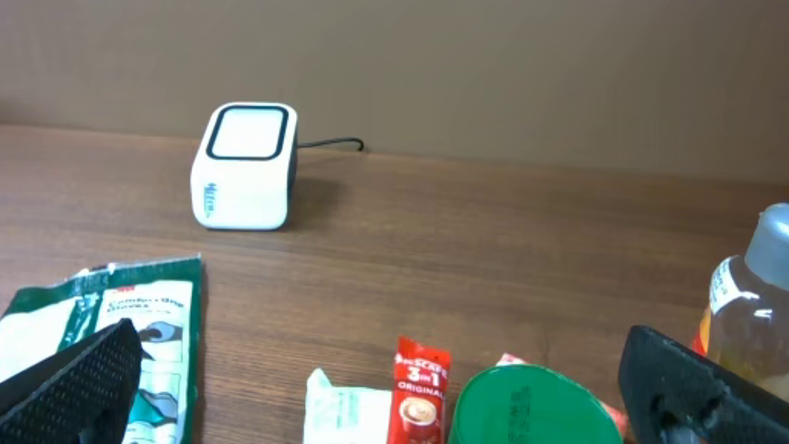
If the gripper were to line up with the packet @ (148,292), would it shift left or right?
left

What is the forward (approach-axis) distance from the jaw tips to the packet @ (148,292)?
0.214 m

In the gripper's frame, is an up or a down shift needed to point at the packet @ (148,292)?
down

